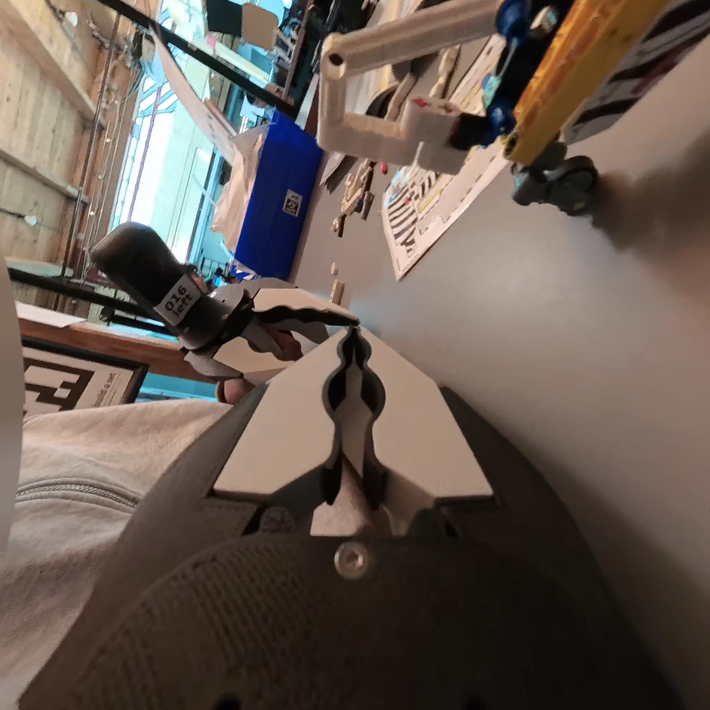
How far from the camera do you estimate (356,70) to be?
0.246ft

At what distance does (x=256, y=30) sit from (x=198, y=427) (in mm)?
3042

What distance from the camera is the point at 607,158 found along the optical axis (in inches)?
3.91

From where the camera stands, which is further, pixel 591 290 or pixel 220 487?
pixel 591 290

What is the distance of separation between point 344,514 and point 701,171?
20.1 centimetres

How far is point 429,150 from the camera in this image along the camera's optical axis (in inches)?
3.59

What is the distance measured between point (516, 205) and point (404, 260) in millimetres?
79

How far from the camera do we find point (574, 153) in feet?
0.362

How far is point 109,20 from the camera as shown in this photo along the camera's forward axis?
411.7 centimetres

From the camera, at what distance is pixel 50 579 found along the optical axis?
16.0 cm

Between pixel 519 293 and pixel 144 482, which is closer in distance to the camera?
pixel 519 293

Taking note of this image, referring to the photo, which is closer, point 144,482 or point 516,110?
point 516,110

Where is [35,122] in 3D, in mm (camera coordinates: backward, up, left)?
(-3684, 2870, 3950)

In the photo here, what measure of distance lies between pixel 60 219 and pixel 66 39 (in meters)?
2.261

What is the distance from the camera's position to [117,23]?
158.94 inches

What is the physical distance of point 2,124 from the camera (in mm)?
3249

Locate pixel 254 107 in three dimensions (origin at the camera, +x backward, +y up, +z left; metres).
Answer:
(-4.410, 3.670, 1.492)

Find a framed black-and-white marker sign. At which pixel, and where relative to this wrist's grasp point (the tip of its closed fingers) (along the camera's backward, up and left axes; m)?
(77,388), offset (-0.439, -0.080, 0.552)
